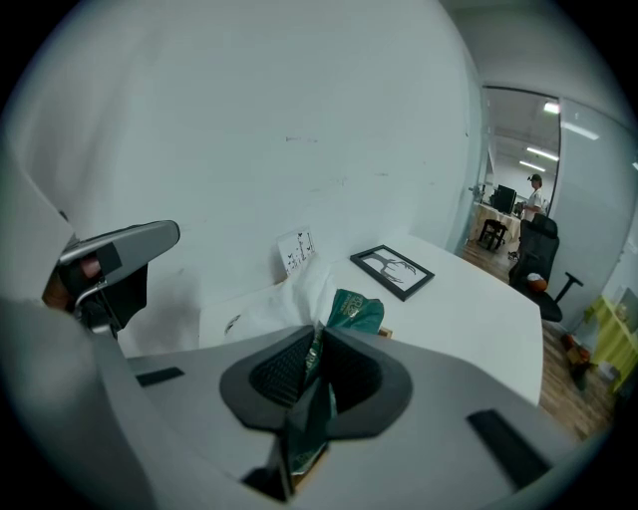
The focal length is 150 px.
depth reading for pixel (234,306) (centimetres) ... 29.4
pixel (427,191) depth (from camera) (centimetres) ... 55.5
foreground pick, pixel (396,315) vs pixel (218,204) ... pixel (218,204)
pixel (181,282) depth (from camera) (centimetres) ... 23.7
